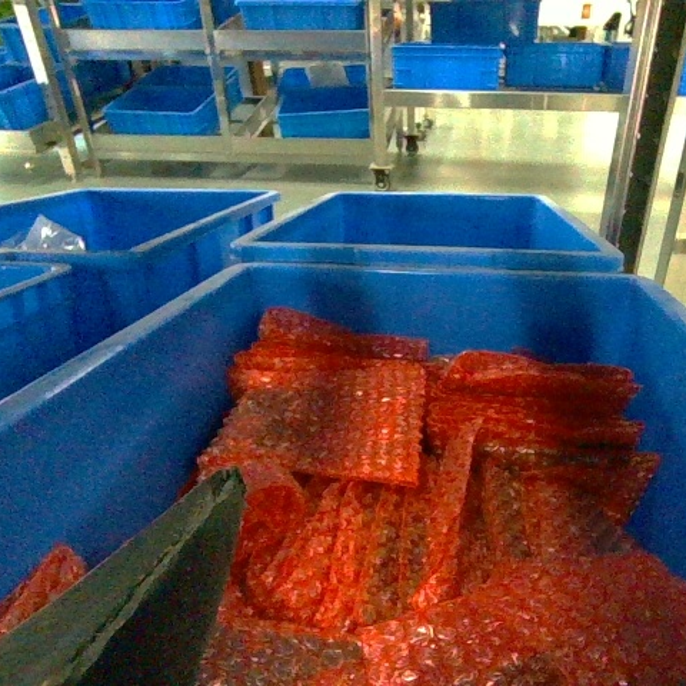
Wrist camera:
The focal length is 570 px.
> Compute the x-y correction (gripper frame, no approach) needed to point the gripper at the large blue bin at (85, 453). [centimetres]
left 17.1, down 10.9
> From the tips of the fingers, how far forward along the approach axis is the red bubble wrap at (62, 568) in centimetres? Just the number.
8.4
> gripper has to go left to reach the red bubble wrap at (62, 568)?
yep
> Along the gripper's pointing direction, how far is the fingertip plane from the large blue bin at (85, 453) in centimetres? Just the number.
13.5
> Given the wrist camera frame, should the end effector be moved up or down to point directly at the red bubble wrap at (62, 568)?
down
